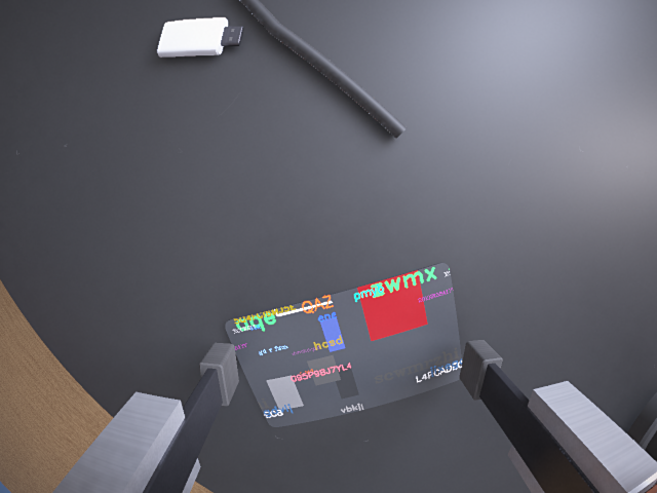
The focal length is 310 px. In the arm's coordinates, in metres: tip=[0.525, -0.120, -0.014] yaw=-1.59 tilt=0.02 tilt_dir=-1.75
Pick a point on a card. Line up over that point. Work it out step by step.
Card: pixel (351, 347)
Where the gripper would land: (351, 357)
Offset right in the image ≈ 0.000 m
Offset up in the image ≈ 0.005 m
Image right, in the arm's axes = (cos(yaw), sin(yaw)) = (cos(-1.59), sin(-1.59)) = (-0.019, -1.000)
Image up, in the arm's axes = (-sin(yaw), cos(yaw)) = (1.000, -0.019)
Move = offset right × image right + offset up × image up = 0.000 × (-0.019, -1.000) + 0.005 × (1.000, -0.019) = (0.005, 0.000) m
Goal = tip + move = (0.525, -0.120) + (0.005, 0.000) = (0.530, -0.120) m
Distance to move = √(0.005² + 0.000²) = 0.005 m
Already lined up (within 0.02 m)? 0.005 < 0.02, so yes
